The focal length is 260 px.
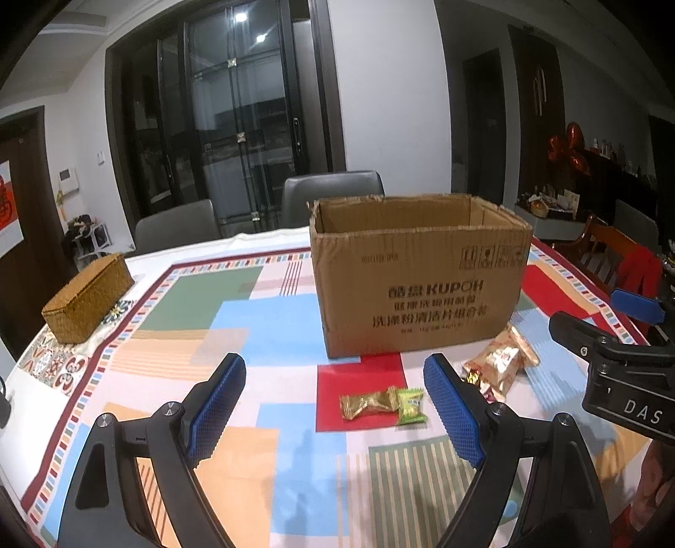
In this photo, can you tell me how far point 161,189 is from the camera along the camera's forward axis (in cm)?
161.5

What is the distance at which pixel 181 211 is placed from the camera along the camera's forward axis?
76.0 centimetres

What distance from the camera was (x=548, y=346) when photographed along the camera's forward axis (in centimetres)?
25.5

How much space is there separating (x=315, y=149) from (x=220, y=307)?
3.960 feet

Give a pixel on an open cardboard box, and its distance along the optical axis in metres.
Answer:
(418, 274), 0.232 metres

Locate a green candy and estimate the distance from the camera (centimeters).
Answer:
(410, 406), 22.0 centimeters

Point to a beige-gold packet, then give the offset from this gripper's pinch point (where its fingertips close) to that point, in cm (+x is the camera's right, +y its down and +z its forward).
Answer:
[502,363], offset (17.6, 4.5, 9.0)

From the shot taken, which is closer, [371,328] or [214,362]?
[371,328]

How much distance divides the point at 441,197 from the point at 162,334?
19.19 inches

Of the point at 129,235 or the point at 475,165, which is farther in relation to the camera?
the point at 475,165

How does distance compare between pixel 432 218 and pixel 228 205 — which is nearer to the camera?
pixel 432 218

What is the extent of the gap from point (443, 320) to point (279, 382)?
0.194 metres

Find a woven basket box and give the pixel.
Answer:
[87,304]

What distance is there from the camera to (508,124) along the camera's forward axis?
1776 mm

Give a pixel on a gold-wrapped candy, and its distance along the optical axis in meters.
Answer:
(365, 406), 0.231 meters

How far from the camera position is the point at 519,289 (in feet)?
0.793

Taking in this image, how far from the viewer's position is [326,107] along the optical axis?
110.6cm

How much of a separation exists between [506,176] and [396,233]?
2.813m

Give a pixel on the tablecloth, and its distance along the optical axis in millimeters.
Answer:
[236,321], 378 millimeters

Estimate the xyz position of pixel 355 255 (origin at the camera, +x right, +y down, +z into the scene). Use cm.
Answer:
(1.9, -2.7, 22.3)

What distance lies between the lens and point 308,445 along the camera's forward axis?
0.207m

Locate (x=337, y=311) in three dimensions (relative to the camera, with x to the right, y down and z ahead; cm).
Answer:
(0.3, 2.4, 25.4)

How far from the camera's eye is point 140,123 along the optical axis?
124.3 centimetres
